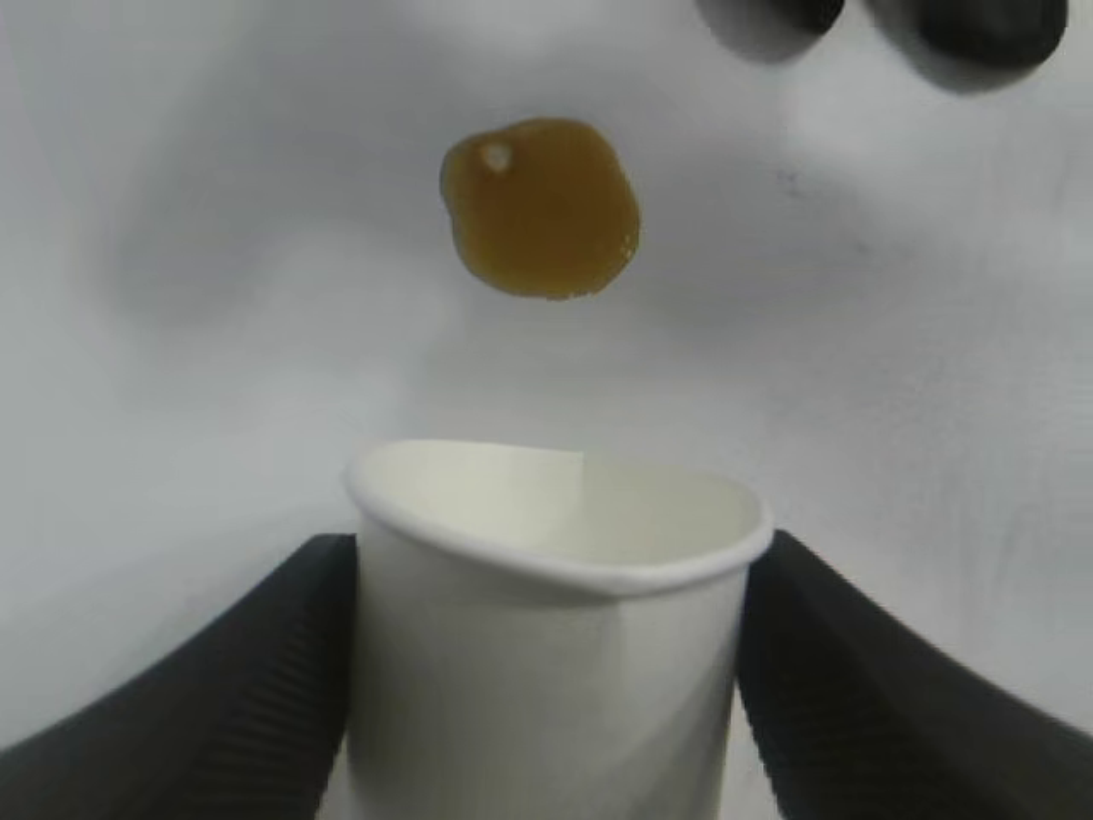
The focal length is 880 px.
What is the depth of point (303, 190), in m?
0.192
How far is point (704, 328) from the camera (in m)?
0.200
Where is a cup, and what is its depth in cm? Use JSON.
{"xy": [552, 597], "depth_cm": 9.4}
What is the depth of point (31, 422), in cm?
16.9
